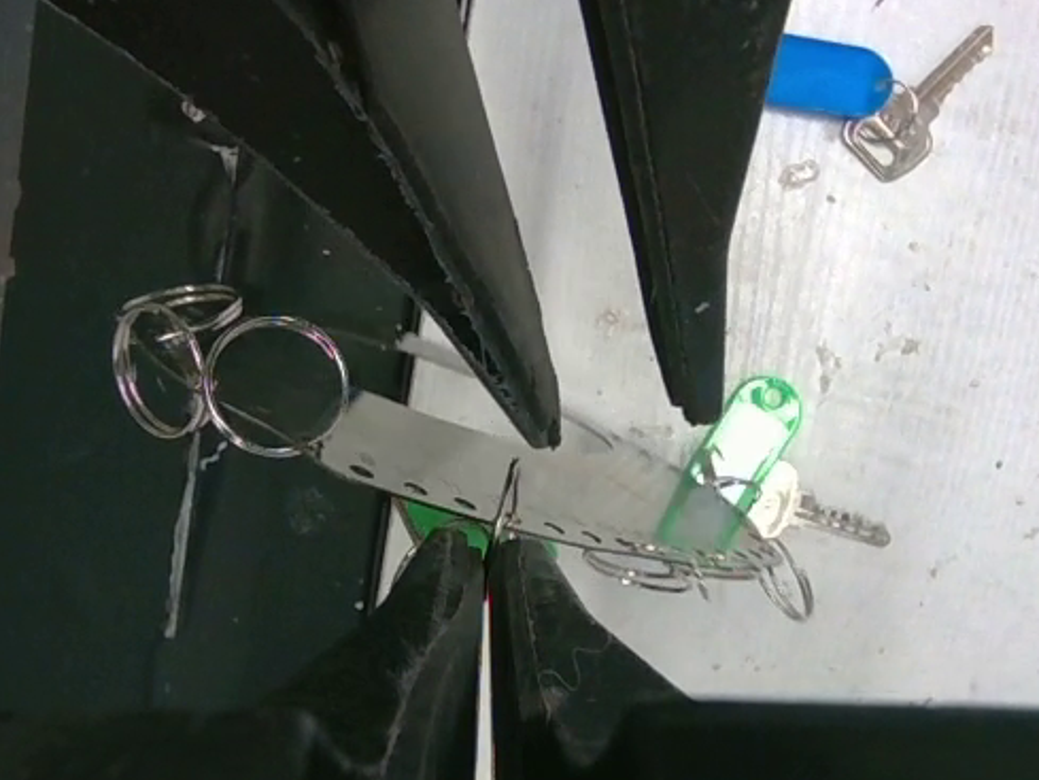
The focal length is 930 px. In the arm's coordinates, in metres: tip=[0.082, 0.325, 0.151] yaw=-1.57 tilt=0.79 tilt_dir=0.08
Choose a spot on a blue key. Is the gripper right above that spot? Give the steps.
Blue key: at (831, 77)
Spot straight below the gripper: (525, 456)
Error right in the picture ≈ 0.091 m
Error up in the picture ≈ 0.116 m
Picture right, in the arm's axes = (cos(yaw), sin(yaw)) = (cos(-1.57), sin(-1.57)) = (0.001, -1.000)
Picture up, in the arm's axes = (-sin(yaw), cos(yaw)) = (1.000, 0.001)
Move = error right · picture right + error up · picture up = 0.091 · (0.001, -1.000) + 0.116 · (1.000, 0.001) = (0.116, -0.091) m
New position = tip + move = (0.082, 0.325) + (0.116, -0.091) = (0.198, 0.234) m
Distance to move = √(0.116² + (-0.091)²) = 0.147 m
Lined up (within 0.02 m)? 0.147 ≥ 0.02, so no
